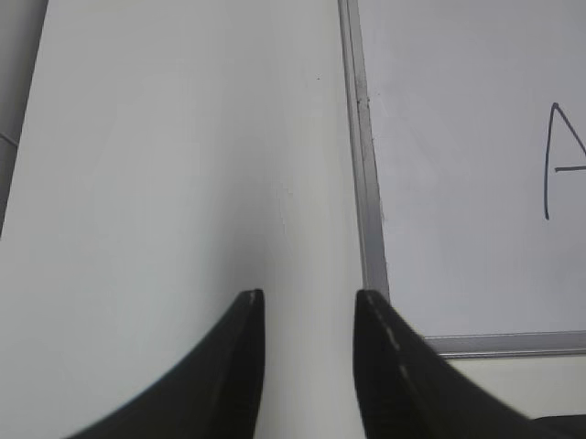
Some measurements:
Pixel 518,60 lies at roughly forty-three centimetres from the camera.
Pixel 7,356 lies at roughly thirty-seven centimetres from the camera.
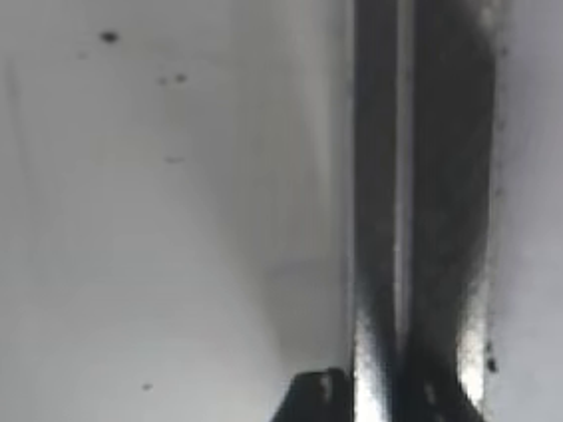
Pixel 259,403 lies at roughly thirteen centimetres from the camera.
Pixel 84,213 lies at roughly twelve centimetres from the camera.
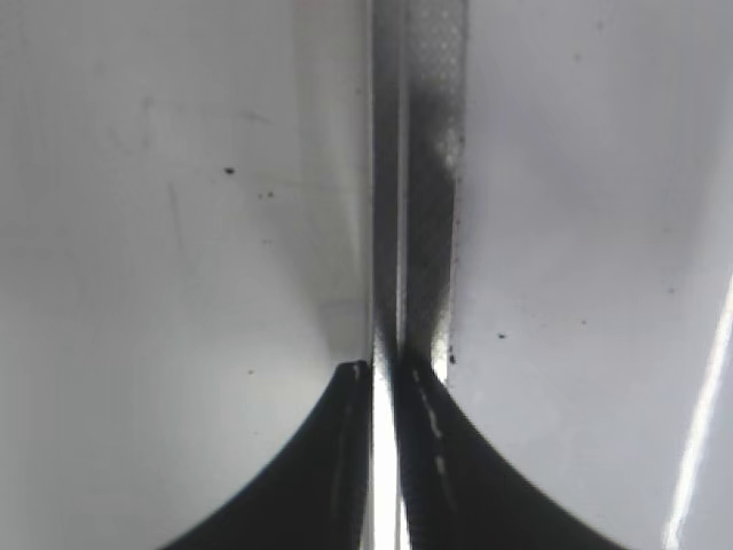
Pixel 621,209 lies at roughly eleven centimetres from the camera.
Pixel 410,142 lies at roughly eleven centimetres from the camera.
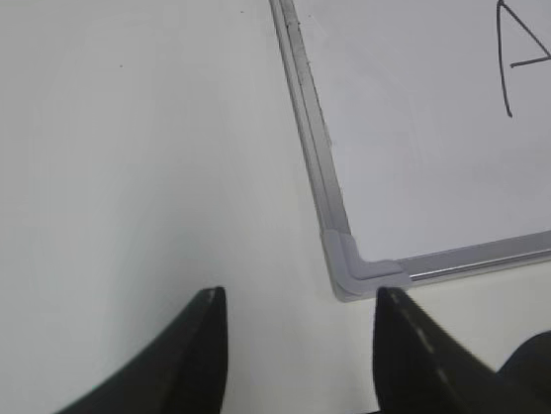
Pixel 3,247 lies at roughly thirty-six centimetres from the camera.
Pixel 360,115 lies at roughly thirty-seven centimetres from the camera.
